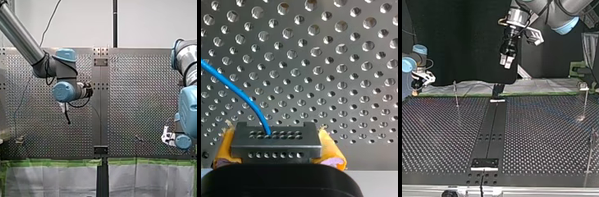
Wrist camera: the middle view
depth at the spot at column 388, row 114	26.1 centimetres
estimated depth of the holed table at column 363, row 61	21.6 centimetres
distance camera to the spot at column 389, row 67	22.0 centimetres
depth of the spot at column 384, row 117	26.4 centimetres
